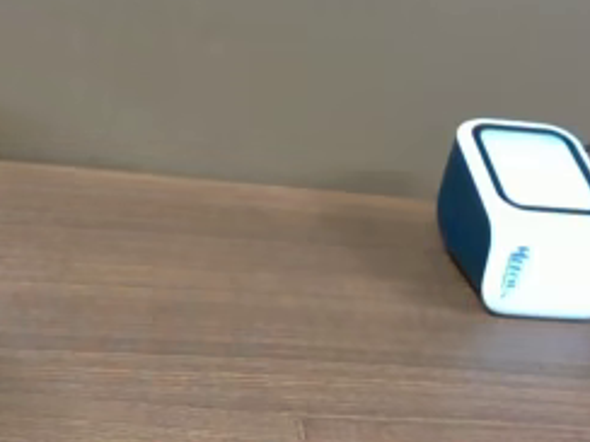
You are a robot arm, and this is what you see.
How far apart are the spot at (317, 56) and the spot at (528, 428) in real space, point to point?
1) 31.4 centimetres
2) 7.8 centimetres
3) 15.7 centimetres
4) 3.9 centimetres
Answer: 1
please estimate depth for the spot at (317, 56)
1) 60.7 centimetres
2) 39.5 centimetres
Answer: 1
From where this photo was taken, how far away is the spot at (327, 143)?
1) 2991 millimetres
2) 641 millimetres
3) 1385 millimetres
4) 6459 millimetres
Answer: 2
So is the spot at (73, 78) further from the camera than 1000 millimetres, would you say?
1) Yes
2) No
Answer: 2
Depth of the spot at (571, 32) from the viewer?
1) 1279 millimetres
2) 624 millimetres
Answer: 2
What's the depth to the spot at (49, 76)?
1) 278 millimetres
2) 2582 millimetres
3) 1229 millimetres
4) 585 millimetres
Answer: 4
